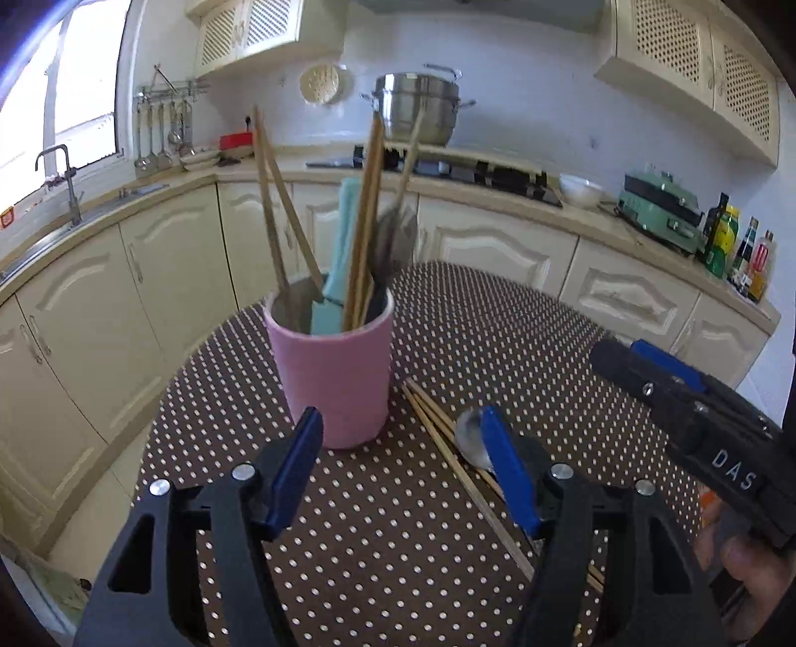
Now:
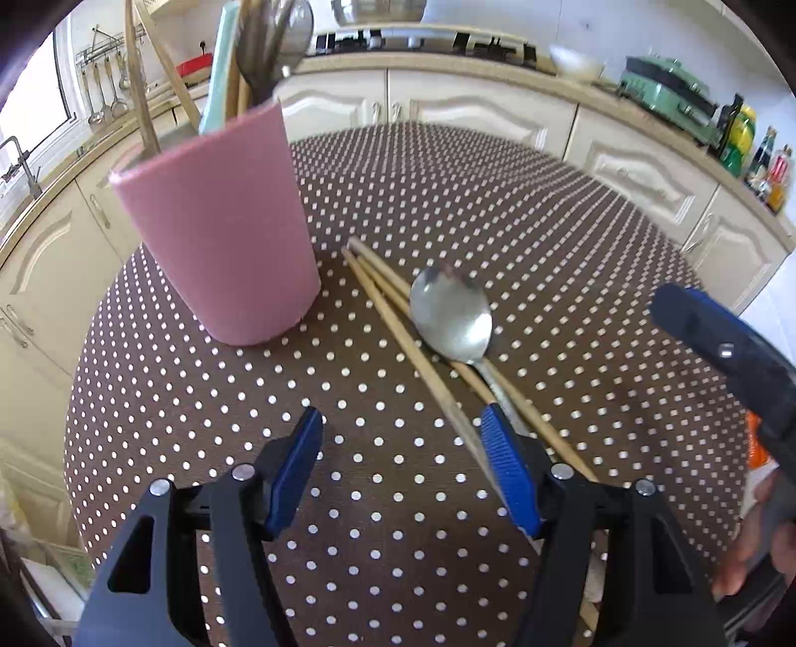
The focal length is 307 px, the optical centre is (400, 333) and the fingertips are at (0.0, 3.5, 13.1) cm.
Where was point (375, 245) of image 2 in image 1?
[424, 384]
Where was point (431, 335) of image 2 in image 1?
[466, 452]
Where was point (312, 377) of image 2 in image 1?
[387, 474]
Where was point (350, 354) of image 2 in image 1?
[412, 461]
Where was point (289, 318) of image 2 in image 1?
[370, 434]
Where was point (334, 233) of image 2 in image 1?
[393, 371]
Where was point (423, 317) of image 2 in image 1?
[461, 441]
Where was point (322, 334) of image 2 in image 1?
[391, 447]
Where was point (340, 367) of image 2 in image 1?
[404, 469]
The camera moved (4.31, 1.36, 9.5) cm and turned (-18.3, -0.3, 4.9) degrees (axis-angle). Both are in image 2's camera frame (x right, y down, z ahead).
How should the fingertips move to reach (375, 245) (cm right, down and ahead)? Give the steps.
Match in image 1: (424, 384)
Lens distortion: small
Corrected for the turn = (424, 384) rotated by (18.3, 0.3, -4.9) degrees = (426, 283)
Shift in x = 426 - 375 = 51 px
Pixels from centre = 426 - 400 = 26 px
Depth = (focal length * move right - pixels from centre * move ahead) / shift = (307 * 4.31 - 26 * 9.5) / 51 = (1323.17 - 247) / 51 = 1076.17 / 51 = 21.1 cm
Right of the camera ~ -1.8 cm
Down from the camera ~ -6.3 cm
From the fingertips = (right, down, depth) - fingertips = (-1.8, -6.3, 21.1) - (0.0, 3.5, 13.1) = (-1.8, -9.8, 8.0) cm
Between the fingers? no
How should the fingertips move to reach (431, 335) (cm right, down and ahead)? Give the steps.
Match in image 1: (466, 452)
Lens distortion: too large to triangulate
Depth ~ 15.4 cm
Right of the camera = (x - centre x) * depth / focal length = (431 - 400) * 15.4 / 307 = 1.6 cm
Down from the camera = (y - centre y) * depth / focal length = (335 - 333) * 15.4 / 307 = 0.1 cm
From the fingertips = (right, down, depth) - fingertips = (1.6, 0.1, 15.4) - (0.0, 3.5, 13.1) = (1.6, -3.4, 2.3) cm
Between the fingers? no
